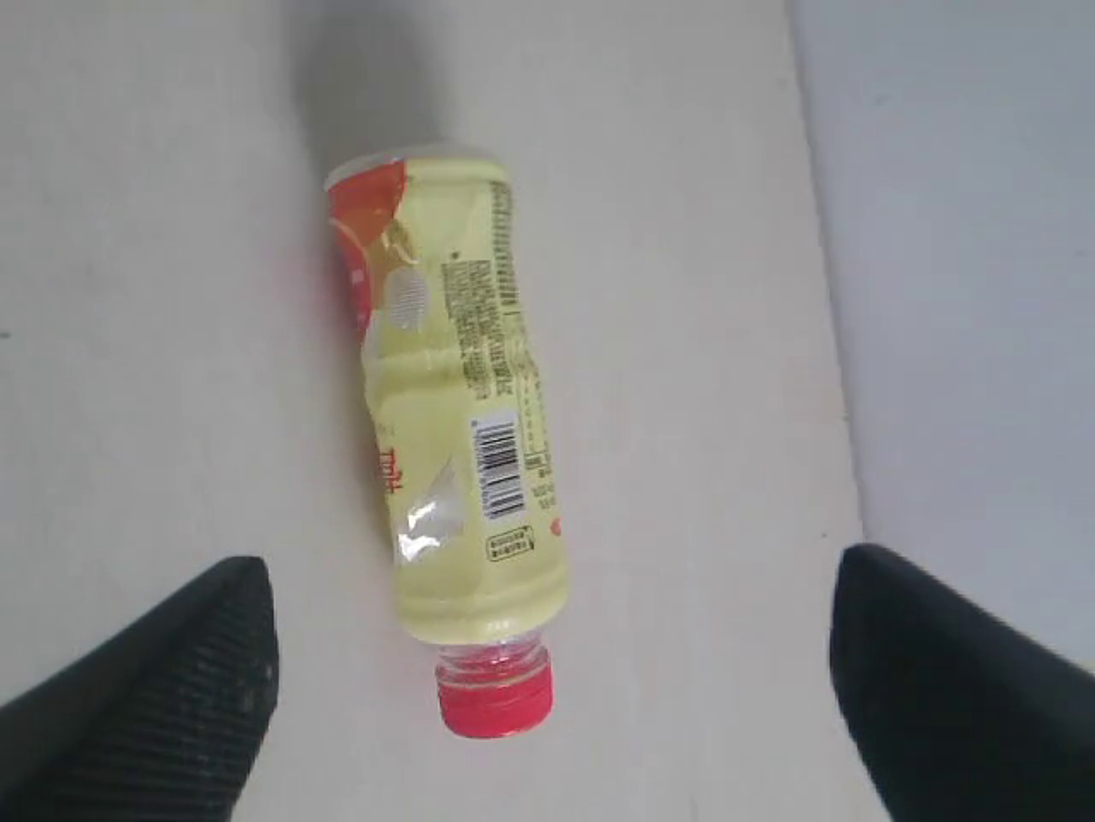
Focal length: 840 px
- breadth of the bottle: 5.7cm.
- camera range to the bottle: 27.1cm.
- the bottle end-to-end length: 19.4cm.
